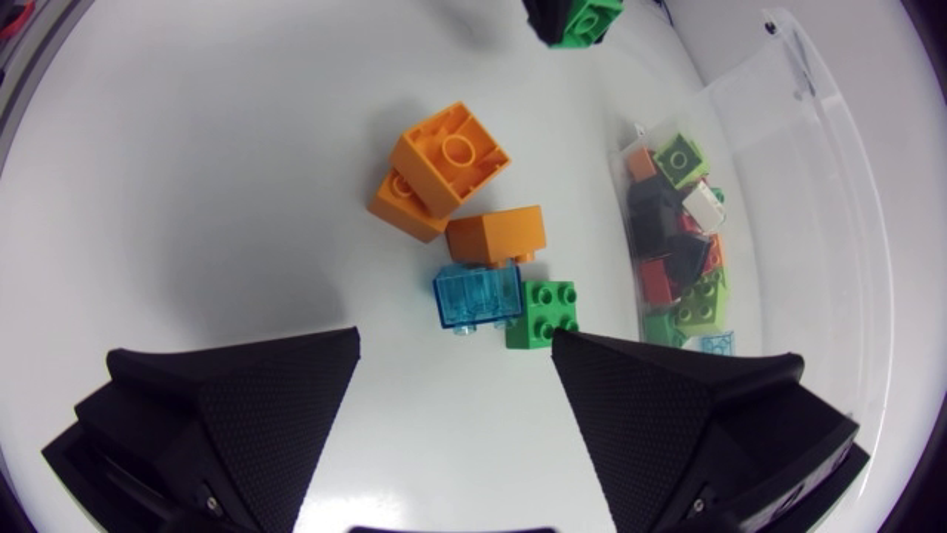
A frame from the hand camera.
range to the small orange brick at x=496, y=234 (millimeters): 132
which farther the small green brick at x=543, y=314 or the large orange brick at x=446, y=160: small green brick
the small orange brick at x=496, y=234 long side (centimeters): 4.3
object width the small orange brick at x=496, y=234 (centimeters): 2.2
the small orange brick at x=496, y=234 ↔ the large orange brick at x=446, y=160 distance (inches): 1.4
